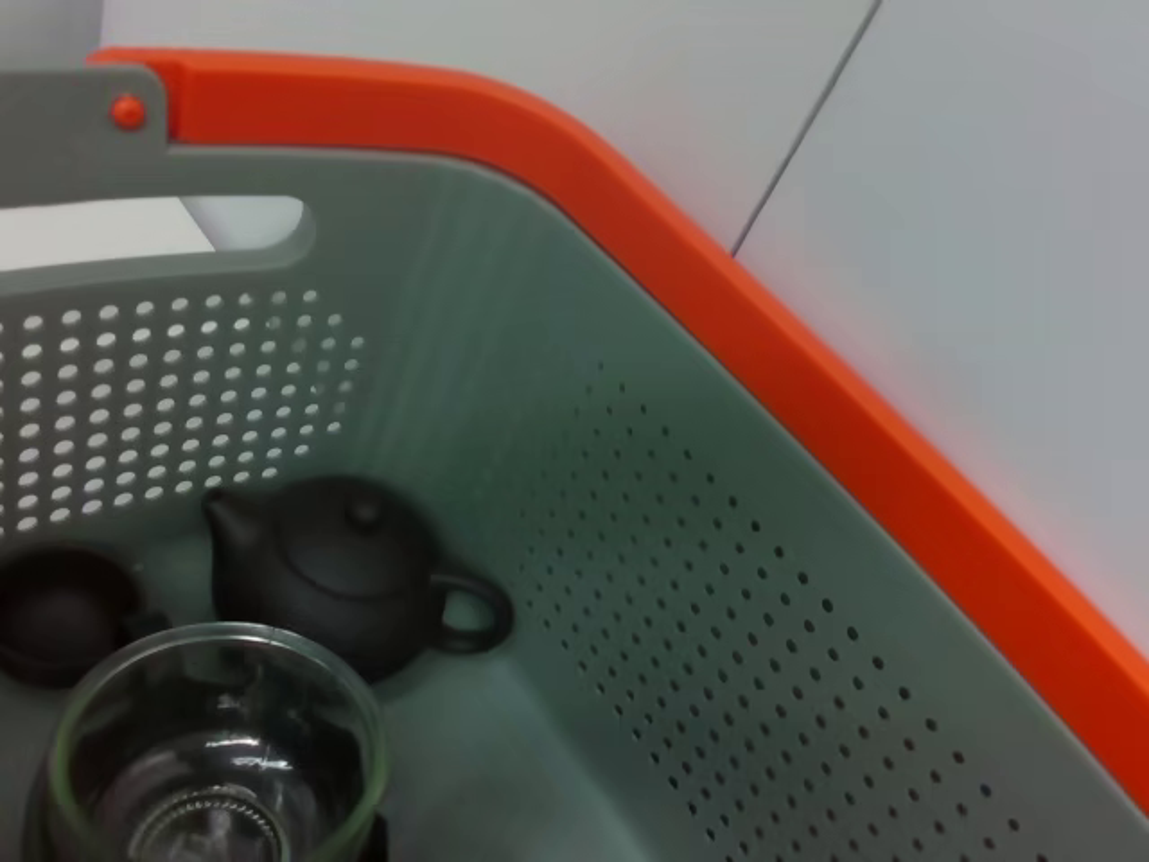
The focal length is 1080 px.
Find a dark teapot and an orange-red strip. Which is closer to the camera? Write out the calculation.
Dark teapot: at (333, 561), depth ≈ 36.0 cm
Orange-red strip: at (273, 99), depth ≈ 29.3 cm
Compare the depths: 29.3 < 36.0
Closer to the camera: orange-red strip
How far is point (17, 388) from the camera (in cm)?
31.1
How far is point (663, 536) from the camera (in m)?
0.344
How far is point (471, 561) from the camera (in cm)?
41.3
